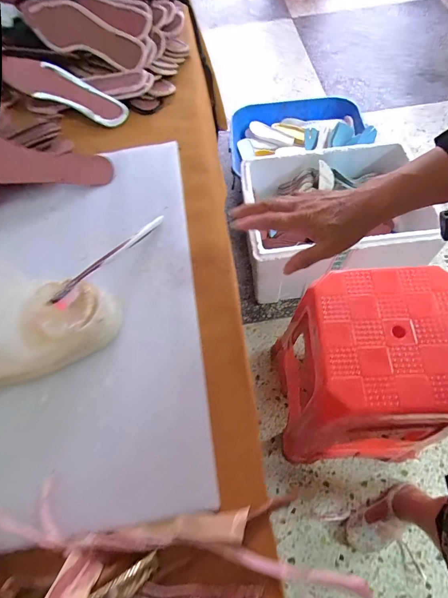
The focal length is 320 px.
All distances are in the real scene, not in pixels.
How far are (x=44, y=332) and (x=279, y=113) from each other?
4.355ft

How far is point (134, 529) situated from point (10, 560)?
0.379ft

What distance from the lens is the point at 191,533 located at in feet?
0.872

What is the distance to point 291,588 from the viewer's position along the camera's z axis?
2.574 feet

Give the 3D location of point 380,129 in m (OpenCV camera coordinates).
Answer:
(0.753, -0.804, 1.508)

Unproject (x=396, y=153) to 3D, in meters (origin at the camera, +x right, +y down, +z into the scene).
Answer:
(0.569, -0.474, 1.029)

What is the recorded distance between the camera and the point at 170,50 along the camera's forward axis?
60.1cm

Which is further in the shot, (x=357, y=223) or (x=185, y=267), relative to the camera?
(x=185, y=267)

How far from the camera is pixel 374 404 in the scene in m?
0.492

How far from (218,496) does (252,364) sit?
0.803m

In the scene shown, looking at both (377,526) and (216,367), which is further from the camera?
(377,526)

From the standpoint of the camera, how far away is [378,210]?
0.325m

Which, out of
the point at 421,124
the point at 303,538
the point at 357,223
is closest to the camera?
the point at 357,223

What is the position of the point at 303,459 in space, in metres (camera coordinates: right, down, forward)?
(0.227, 0.455, 0.867)

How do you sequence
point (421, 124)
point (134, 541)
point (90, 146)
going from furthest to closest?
point (421, 124), point (90, 146), point (134, 541)

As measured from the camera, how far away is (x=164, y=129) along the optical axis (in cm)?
54.1

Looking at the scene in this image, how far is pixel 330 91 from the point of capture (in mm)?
1534

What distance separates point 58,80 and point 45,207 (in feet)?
0.895

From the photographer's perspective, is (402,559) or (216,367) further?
(402,559)

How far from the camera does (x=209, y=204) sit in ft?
1.511

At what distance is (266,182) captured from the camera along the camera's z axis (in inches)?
44.23

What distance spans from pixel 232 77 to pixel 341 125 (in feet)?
2.584

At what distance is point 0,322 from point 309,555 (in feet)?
3.054
